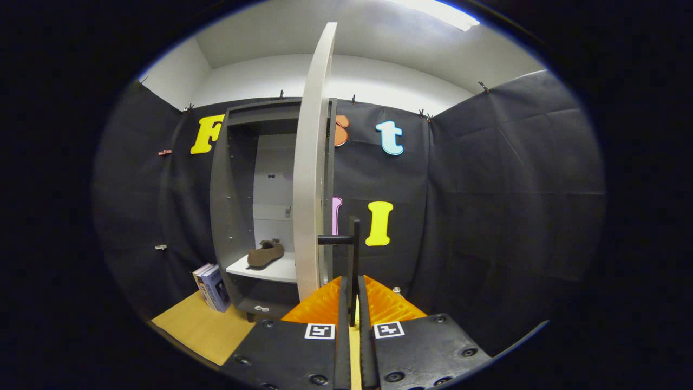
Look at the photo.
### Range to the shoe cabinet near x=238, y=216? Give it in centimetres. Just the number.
57.7

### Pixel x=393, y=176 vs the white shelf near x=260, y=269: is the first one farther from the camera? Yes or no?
yes

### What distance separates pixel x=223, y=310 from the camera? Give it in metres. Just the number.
0.500

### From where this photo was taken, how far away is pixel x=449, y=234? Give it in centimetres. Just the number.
82.8

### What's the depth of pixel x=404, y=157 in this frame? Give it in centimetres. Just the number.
99.1

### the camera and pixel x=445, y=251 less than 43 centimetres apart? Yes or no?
no

